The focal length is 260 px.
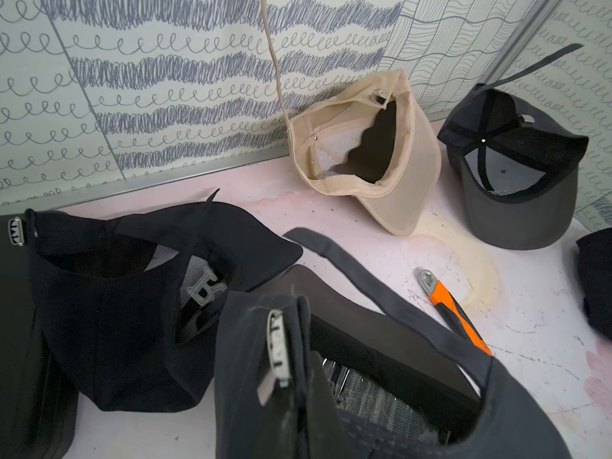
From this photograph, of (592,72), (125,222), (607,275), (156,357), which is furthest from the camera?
(592,72)

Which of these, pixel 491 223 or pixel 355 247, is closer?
pixel 355 247

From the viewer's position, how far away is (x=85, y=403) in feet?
0.725

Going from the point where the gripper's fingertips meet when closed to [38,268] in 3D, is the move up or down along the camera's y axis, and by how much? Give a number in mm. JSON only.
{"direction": "up", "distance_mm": 23}

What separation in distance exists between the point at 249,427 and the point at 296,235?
0.937 feet

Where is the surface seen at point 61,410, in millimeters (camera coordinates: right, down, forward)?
(-183, 127, 192)

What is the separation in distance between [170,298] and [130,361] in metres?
0.079

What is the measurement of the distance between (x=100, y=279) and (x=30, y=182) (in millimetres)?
207

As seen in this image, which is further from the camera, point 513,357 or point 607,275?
point 607,275

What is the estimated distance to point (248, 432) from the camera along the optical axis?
68mm

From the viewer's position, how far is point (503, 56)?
0.597 meters

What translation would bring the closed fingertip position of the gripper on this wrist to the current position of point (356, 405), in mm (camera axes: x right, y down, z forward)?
(38, 72, 95)

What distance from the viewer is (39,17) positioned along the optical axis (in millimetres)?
205

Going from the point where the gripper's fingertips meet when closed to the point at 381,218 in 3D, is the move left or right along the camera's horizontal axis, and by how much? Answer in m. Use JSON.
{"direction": "right", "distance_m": 0.104}

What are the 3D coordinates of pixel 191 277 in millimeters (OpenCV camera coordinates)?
(-117, 46, 262)

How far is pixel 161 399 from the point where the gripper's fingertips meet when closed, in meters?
0.181

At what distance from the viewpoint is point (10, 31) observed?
0.203 m

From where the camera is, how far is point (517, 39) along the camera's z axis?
0.568m

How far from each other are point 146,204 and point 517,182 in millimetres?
624

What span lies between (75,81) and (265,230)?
0.788ft

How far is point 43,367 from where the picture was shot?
7.13 inches

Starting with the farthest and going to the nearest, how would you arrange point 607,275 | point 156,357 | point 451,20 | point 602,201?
point 602,201
point 451,20
point 607,275
point 156,357

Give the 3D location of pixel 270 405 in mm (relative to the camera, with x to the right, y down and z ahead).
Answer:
(-10, 44, 71)

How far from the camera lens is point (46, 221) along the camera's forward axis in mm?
201

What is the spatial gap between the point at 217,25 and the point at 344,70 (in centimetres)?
20.7

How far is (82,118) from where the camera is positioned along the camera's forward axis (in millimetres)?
275

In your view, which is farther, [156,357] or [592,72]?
[592,72]
